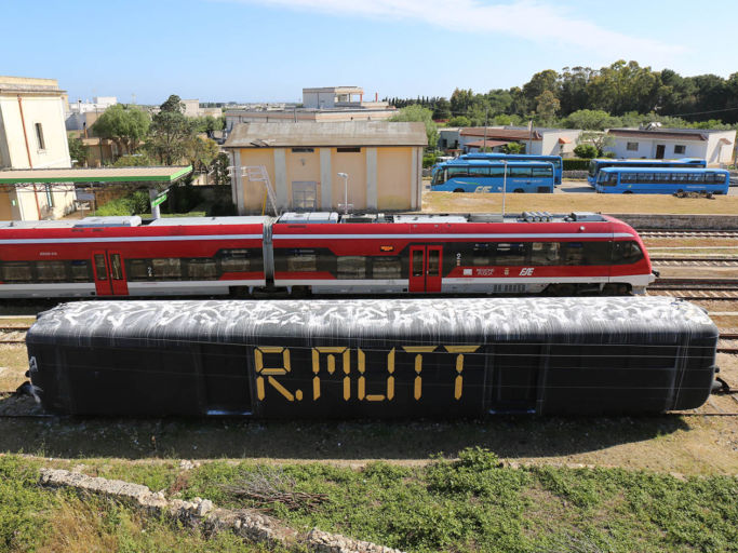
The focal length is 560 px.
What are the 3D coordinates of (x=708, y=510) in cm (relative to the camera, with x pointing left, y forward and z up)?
(-578, 950, -398)

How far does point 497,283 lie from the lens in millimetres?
20009

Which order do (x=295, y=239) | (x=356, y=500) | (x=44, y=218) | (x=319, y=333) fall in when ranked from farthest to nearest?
1. (x=44, y=218)
2. (x=295, y=239)
3. (x=319, y=333)
4. (x=356, y=500)

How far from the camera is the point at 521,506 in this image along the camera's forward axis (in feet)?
31.6

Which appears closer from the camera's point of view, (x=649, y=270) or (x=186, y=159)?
(x=649, y=270)

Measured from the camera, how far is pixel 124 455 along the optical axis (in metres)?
11.6

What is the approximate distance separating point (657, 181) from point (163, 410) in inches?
1829

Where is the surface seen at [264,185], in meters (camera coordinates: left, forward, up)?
(6.84, 36.56, 5.96)

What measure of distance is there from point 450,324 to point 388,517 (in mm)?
4173

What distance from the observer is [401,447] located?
1171 centimetres

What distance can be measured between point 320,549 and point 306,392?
13.2ft

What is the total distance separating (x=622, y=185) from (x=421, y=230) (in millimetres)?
34609

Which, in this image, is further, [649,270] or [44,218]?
[44,218]

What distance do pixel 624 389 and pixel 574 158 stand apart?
64.6 m

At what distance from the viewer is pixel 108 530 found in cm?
922

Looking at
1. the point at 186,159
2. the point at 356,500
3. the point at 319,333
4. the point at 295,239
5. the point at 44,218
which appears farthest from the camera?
the point at 186,159

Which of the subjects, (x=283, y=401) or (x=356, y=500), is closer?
(x=356, y=500)

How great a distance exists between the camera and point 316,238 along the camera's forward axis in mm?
19759

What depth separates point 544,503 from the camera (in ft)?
32.0

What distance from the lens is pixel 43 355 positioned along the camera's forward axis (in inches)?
473

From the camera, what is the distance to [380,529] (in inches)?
359

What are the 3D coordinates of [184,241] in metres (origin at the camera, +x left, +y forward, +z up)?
(6.49, 19.72, 1.24)

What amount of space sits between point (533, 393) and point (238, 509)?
6.57 meters
